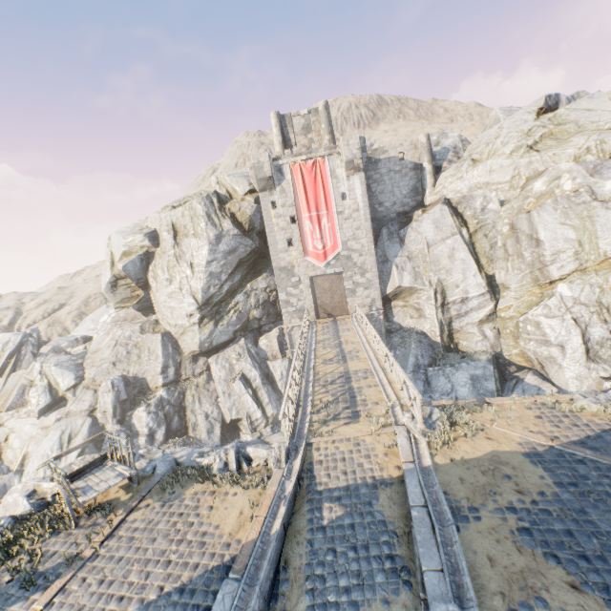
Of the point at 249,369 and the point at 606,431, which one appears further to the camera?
the point at 249,369

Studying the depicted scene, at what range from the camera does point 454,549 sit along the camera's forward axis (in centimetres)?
592

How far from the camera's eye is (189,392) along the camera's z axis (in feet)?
90.3

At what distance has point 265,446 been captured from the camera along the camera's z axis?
9992 mm

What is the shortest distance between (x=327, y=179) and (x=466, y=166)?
11.7 meters

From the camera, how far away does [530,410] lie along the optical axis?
9.77 metres

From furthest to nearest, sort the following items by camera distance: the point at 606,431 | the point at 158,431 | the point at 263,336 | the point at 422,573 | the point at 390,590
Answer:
the point at 263,336, the point at 158,431, the point at 606,431, the point at 390,590, the point at 422,573

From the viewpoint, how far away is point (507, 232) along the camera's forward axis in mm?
23344

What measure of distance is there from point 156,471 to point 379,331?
21.4 m

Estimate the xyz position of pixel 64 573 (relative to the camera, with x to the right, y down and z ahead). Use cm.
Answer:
(-542, 603, 688)

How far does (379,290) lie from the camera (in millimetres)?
27109

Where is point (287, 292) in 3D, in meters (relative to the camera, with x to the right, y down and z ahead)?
(-1.59, -1.16, 27.58)

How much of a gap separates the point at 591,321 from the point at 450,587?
19.0 metres

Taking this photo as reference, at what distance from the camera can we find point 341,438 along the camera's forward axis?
9992 millimetres

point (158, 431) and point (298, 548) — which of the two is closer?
point (298, 548)

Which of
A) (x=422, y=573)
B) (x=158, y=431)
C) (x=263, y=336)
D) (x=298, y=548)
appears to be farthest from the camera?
(x=263, y=336)

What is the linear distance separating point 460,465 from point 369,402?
4116mm

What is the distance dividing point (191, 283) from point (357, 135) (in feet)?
61.9

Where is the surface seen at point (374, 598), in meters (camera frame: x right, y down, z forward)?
(1.36, 5.75, 6.01)

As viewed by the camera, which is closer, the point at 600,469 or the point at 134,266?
the point at 600,469

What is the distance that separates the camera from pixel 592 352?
1734 centimetres

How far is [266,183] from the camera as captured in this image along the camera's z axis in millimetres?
25766

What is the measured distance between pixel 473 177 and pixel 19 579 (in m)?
32.5
